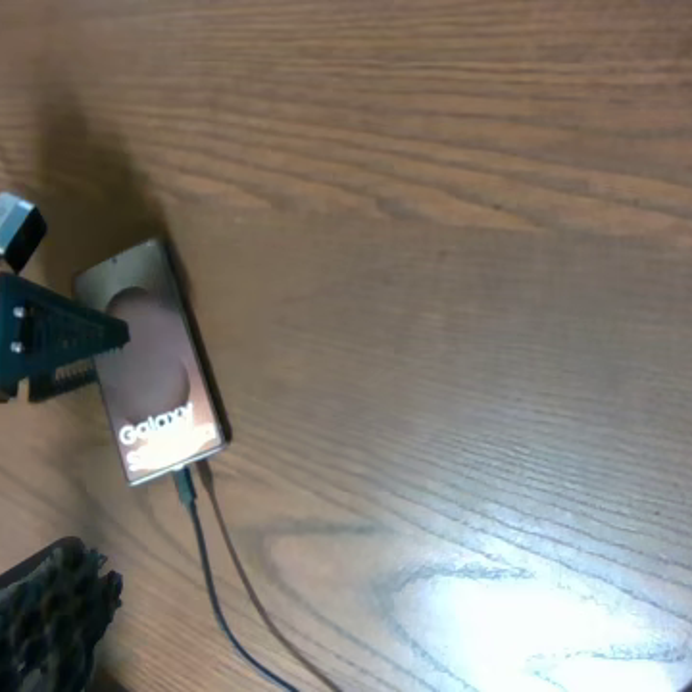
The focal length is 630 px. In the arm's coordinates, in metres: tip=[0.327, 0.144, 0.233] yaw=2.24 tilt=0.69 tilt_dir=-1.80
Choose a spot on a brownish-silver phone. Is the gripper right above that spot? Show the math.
Brownish-silver phone: at (166, 421)
Spot straight below the gripper: (612, 454)
Gap right in the picture ≈ -0.291 m
Gap up in the picture ≈ 0.011 m
Picture right, in the arm's axes = (cos(yaw), sin(yaw)) = (cos(2.24), sin(2.24)) = (-0.620, 0.784)
Picture up, in the arm's axes = (-sin(yaw), cos(yaw)) = (-0.784, -0.620)
Move = gap right × picture right + gap up × picture up = -0.291 × (-0.620, 0.784) + 0.011 × (-0.784, -0.620) = (0.172, -0.235) m
New position = tip + move = (0.327, 0.144) + (0.172, -0.235) = (0.499, -0.091) m
Distance to move = √(0.172² + (-0.235)²) = 0.291 m
Lined up (within 0.02 m)? 0.291 ≥ 0.02, so no
